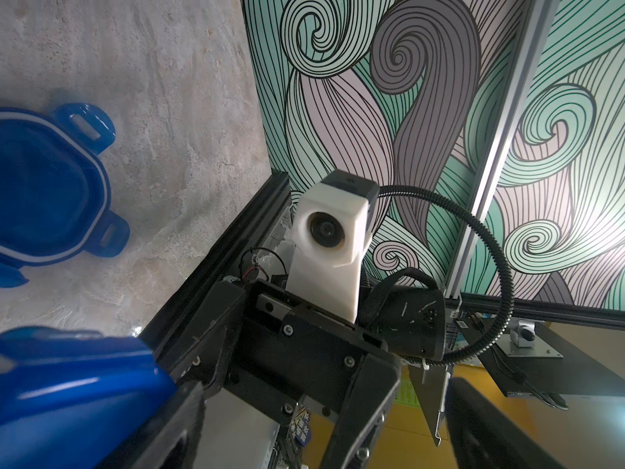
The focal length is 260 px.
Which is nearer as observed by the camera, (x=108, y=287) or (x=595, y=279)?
(x=108, y=287)

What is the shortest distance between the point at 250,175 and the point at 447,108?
355 mm

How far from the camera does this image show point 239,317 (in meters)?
0.160

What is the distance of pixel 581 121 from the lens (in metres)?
0.414

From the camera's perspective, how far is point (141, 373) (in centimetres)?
7.6

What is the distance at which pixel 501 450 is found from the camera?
0.062m

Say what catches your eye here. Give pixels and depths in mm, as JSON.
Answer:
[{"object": "loose lid", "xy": [22, 187], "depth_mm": 158}]

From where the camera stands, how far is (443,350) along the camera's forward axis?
205 mm

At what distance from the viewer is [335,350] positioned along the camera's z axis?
0.149m

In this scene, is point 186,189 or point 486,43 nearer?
point 186,189

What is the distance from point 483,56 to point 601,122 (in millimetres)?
220

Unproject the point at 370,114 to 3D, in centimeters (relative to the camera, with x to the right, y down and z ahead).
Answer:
(10.9, -20.8, 48.8)

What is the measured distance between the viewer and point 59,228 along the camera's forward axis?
0.573ft

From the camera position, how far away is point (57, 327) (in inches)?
7.18

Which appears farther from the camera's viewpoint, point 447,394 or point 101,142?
point 101,142

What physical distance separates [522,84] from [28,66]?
0.554 m

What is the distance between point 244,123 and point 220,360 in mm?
321

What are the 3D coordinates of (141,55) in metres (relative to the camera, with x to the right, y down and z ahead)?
(-0.141, -0.139, 0.227)
